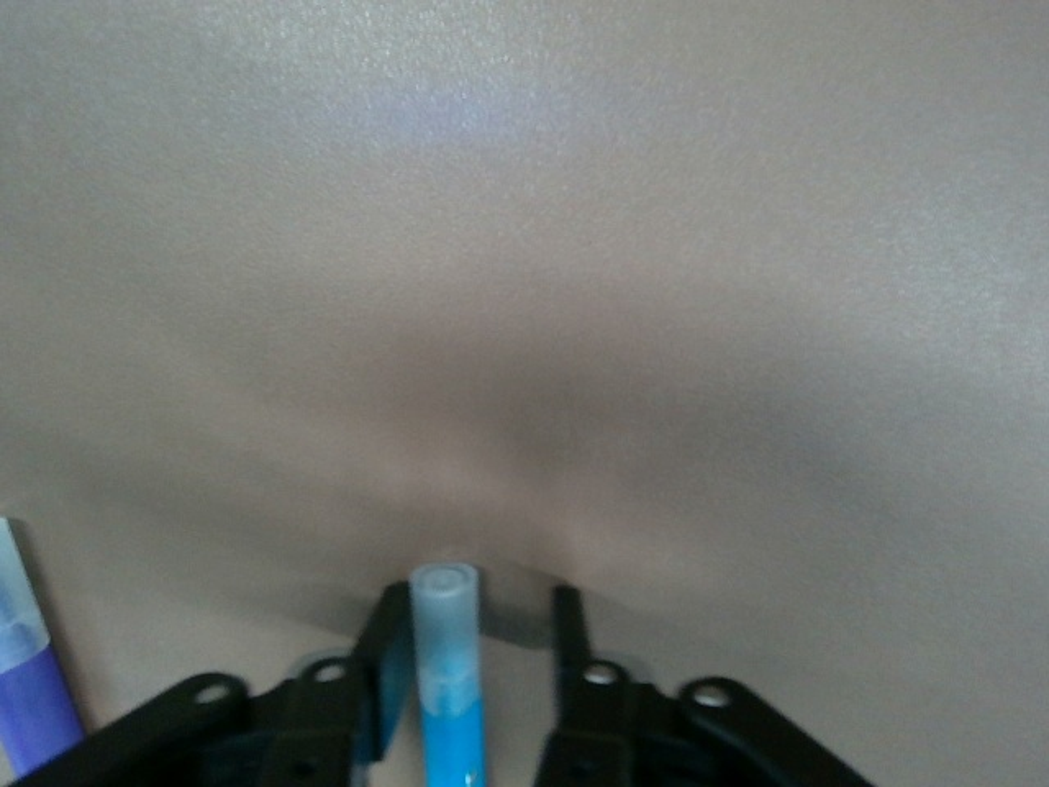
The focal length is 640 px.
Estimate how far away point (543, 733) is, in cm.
17.1
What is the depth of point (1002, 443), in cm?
14.6
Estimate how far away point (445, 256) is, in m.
0.136
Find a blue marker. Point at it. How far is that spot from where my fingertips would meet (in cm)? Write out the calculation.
Where the fingertips would meet: pixel (486, 627), depth ≈ 16.4 cm
Blue marker: pixel (446, 658), depth ≈ 15.3 cm
Forward = object depth - fingertip depth = 15.3 - 16.4 = -1.1 cm
Right of the fingertips ≈ -0.9 cm
Down from the fingertips ≈ 0.4 cm
Straight-line distance = √(forward² + right² + down²) = √((-1.1)² + (-0.9)² + 0.4²) = 1.5 cm
